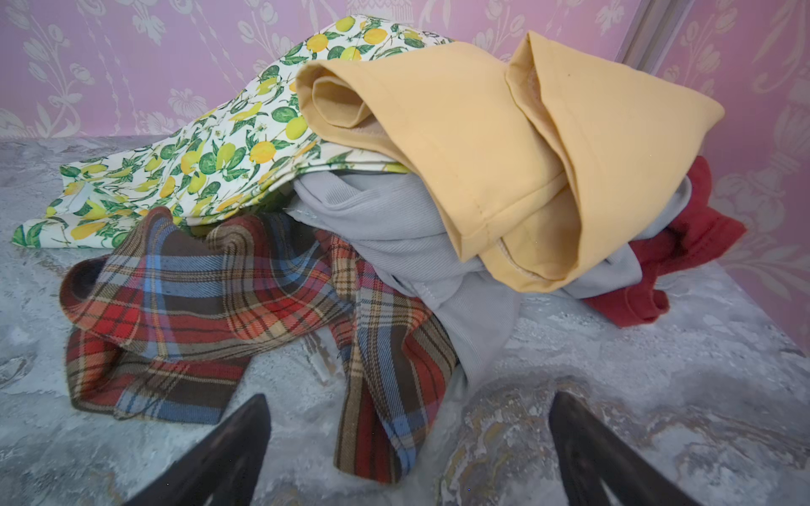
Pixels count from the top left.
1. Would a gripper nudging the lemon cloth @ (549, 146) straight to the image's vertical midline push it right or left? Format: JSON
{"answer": "left"}
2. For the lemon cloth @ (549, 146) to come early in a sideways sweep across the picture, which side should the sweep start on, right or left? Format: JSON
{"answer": "right"}
